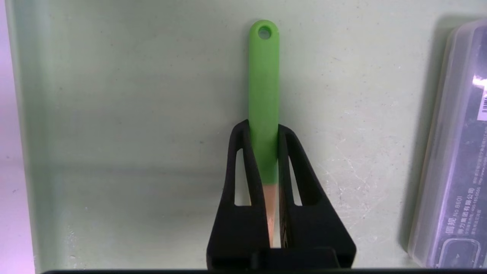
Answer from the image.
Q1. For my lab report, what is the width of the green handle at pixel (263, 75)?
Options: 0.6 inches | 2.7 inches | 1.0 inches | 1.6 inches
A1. 0.6 inches

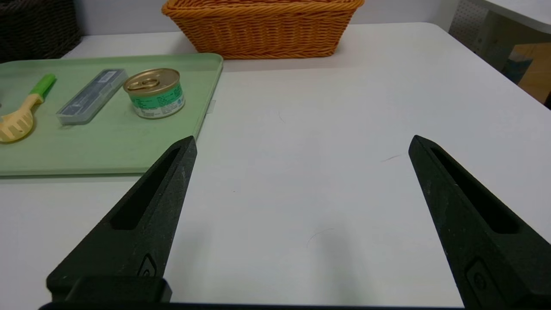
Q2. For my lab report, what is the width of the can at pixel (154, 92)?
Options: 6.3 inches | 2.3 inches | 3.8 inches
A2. 2.3 inches

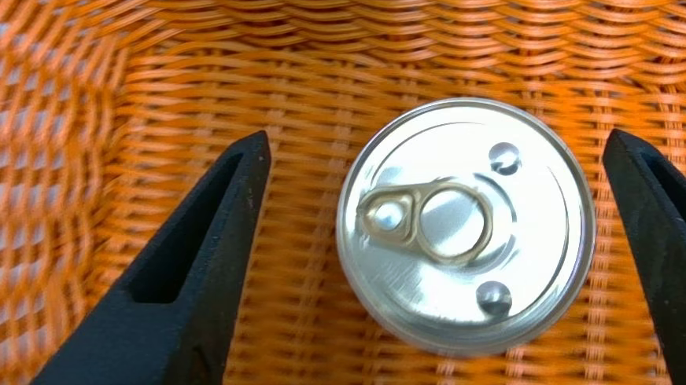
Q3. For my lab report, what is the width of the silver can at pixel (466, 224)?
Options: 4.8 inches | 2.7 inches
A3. 2.7 inches

